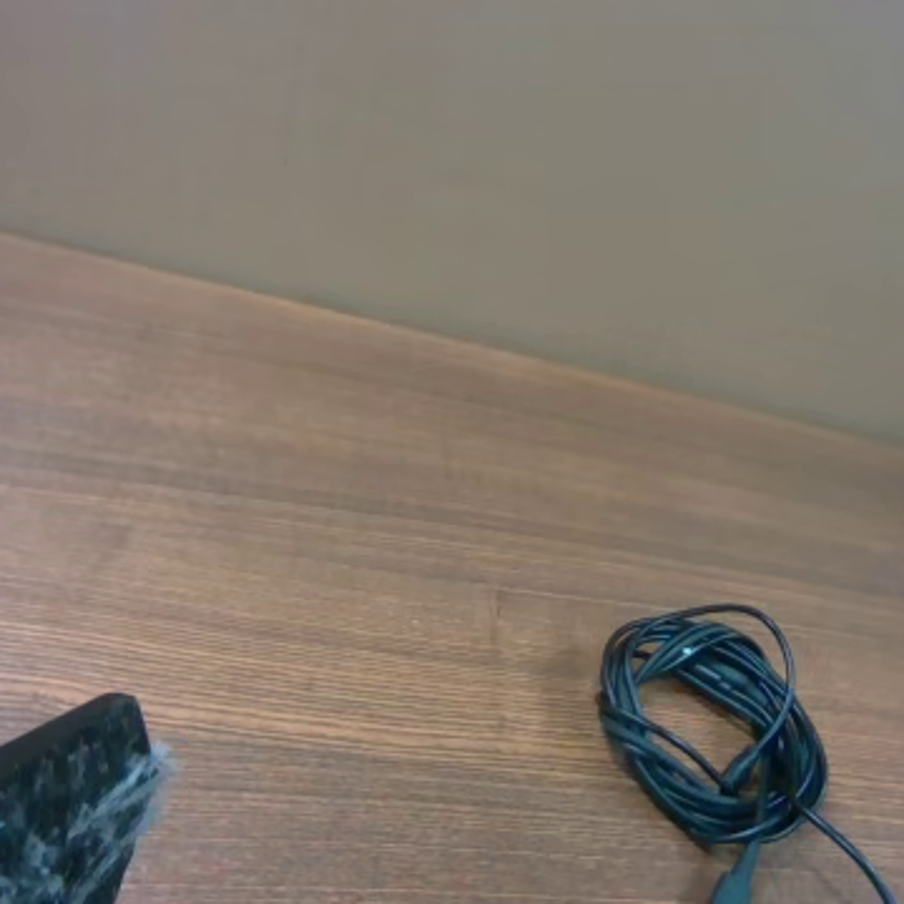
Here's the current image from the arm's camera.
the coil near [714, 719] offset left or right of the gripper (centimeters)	right by 7
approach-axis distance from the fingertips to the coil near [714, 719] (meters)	0.20
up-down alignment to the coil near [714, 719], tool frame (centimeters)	down by 19
